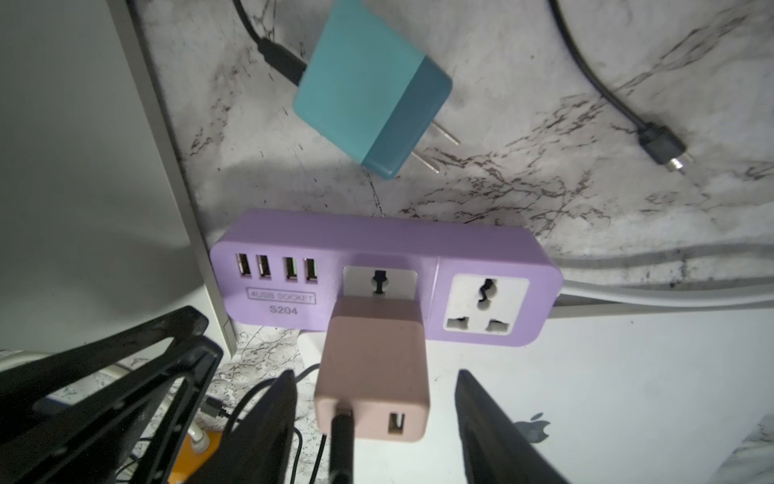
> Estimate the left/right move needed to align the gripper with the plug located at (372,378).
left 0.3 centimeters
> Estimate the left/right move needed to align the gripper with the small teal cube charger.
left 0.3 centimeters
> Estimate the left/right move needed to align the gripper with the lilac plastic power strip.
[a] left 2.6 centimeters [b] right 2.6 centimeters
[b]
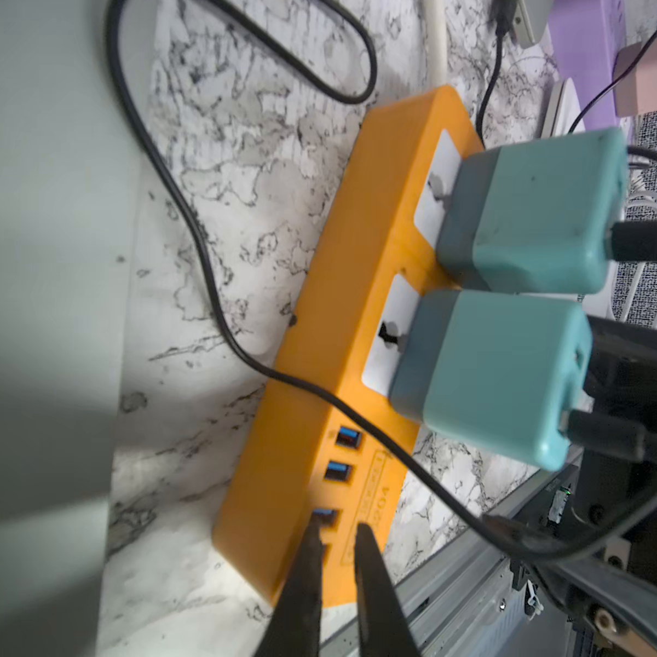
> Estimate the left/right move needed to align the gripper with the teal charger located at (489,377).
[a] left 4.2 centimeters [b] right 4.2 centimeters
[b]
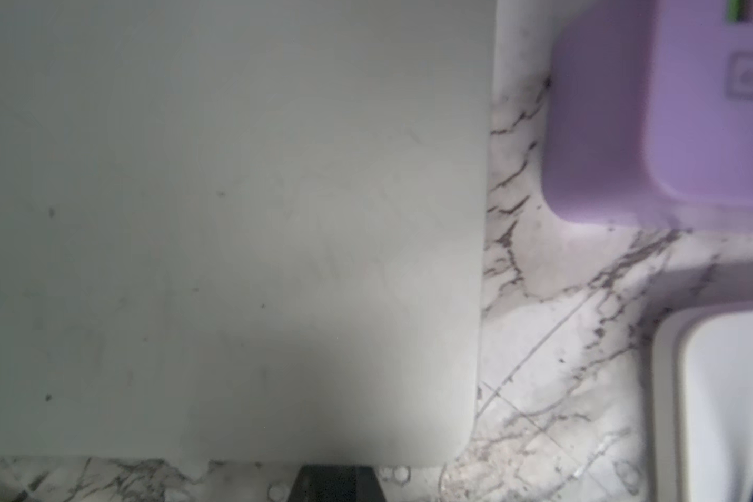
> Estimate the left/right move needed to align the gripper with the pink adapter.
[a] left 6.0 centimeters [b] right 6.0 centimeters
[b]
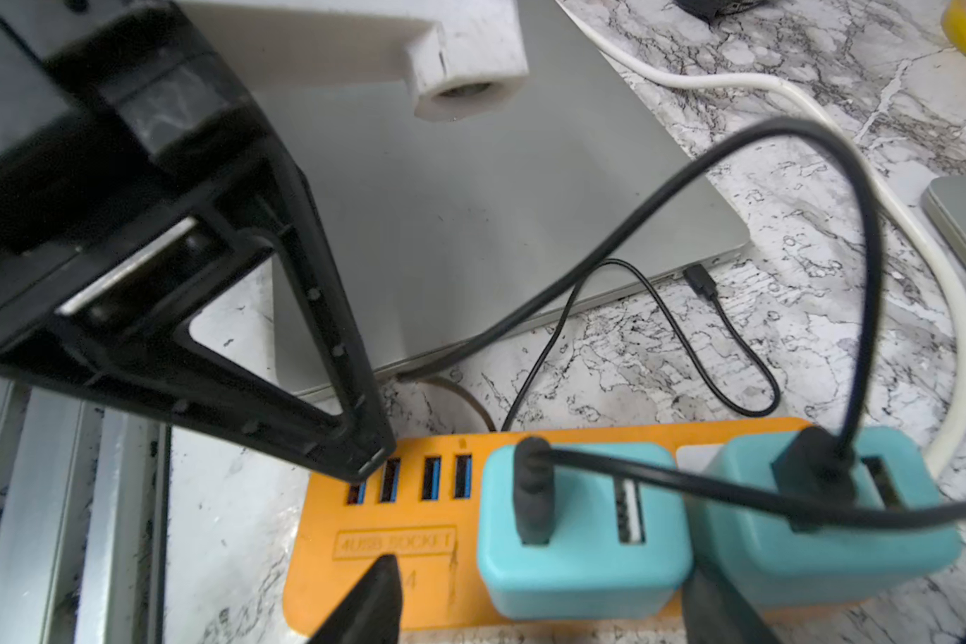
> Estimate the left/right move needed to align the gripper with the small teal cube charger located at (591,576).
right 0.8 centimeters
